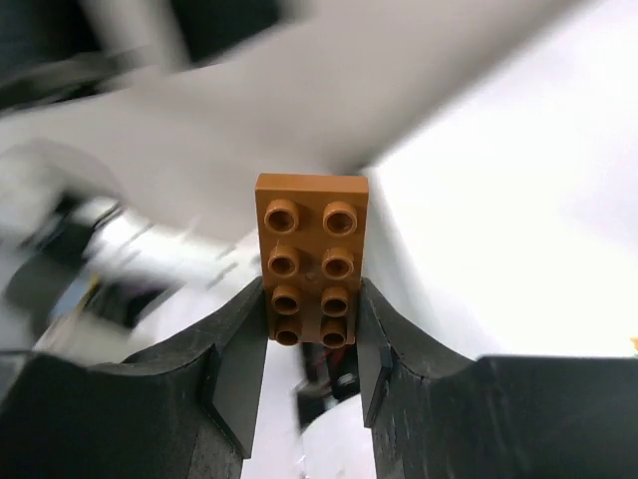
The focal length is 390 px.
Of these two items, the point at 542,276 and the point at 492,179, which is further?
the point at 492,179

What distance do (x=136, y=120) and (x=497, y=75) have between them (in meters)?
0.522

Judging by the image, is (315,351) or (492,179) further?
(315,351)

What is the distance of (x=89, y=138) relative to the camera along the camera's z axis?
1.912ft

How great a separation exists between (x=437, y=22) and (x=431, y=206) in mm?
302

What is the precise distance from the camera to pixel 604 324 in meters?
0.329

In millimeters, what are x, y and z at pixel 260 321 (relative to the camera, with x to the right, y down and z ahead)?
(-21, 26, 122)

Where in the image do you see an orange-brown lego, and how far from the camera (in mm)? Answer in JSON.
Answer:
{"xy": [311, 254], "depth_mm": 118}

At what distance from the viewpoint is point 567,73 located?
455 millimetres

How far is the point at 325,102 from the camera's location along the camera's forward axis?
63.4cm

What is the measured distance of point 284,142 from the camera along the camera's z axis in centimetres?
66.6

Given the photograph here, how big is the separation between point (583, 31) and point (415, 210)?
29.1 cm

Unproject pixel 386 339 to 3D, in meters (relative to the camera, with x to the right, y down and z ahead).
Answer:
(0.013, 0.023, 0.086)

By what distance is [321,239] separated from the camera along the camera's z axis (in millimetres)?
115

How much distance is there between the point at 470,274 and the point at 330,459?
25.7 cm

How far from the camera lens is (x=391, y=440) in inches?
2.44

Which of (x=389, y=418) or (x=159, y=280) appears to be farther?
(x=159, y=280)

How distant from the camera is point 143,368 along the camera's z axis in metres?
0.062
